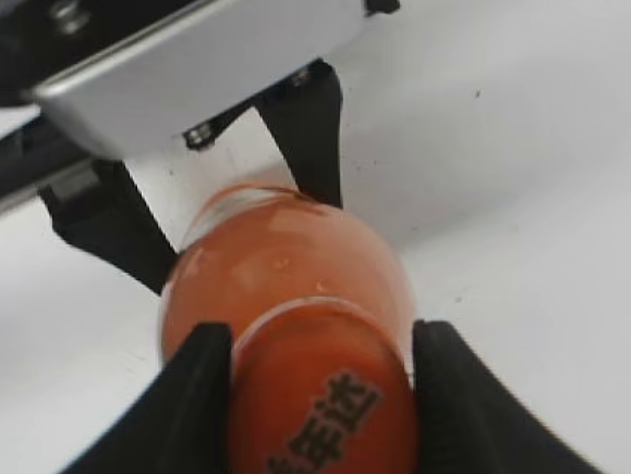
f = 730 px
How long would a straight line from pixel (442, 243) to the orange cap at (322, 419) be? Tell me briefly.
Approximately 253 millimeters.
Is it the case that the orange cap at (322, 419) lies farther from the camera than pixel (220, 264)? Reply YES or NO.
NO
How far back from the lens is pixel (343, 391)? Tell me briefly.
It's 107 millimeters away.
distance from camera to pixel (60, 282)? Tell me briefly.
Close to 333 millimeters.
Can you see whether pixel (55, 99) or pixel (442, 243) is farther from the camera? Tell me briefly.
Pixel (442, 243) is the farther one.
